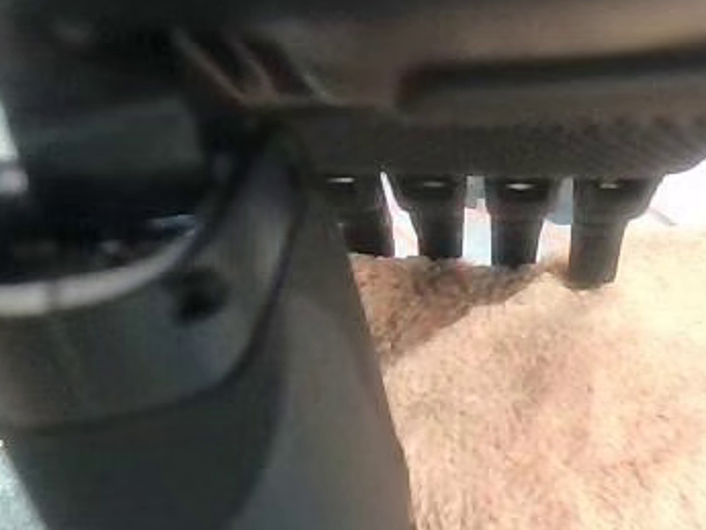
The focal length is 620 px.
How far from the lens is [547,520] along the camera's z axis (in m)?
0.110

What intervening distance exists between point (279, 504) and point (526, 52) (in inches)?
1.96

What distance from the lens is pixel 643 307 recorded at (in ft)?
0.505

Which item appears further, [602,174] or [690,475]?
[690,475]

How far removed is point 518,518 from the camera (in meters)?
0.111

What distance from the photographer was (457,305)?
154 mm

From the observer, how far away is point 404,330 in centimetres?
15.1

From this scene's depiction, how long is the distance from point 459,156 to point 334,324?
0.083ft

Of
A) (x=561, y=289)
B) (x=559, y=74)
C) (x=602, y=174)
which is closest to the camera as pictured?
(x=559, y=74)

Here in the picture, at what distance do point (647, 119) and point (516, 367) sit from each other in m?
0.088

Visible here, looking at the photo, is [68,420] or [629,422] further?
[629,422]

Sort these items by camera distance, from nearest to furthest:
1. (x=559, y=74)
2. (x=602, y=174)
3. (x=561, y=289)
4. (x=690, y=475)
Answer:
(x=559, y=74) < (x=602, y=174) < (x=690, y=475) < (x=561, y=289)

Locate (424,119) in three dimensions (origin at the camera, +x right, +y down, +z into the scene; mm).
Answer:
(7, -14, 63)

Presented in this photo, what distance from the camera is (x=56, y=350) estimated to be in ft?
0.181

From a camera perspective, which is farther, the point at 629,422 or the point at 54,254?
the point at 629,422

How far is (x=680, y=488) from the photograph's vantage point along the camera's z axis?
0.112 m

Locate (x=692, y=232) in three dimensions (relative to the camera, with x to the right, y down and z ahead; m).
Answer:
(0.109, -0.011, 0.185)

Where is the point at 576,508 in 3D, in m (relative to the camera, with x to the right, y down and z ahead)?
(0.043, 0.047, 0.111)

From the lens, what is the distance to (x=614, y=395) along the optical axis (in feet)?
0.428

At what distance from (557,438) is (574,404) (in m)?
0.011

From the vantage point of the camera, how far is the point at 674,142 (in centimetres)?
6.6

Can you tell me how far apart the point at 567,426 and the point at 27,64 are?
11.0 centimetres
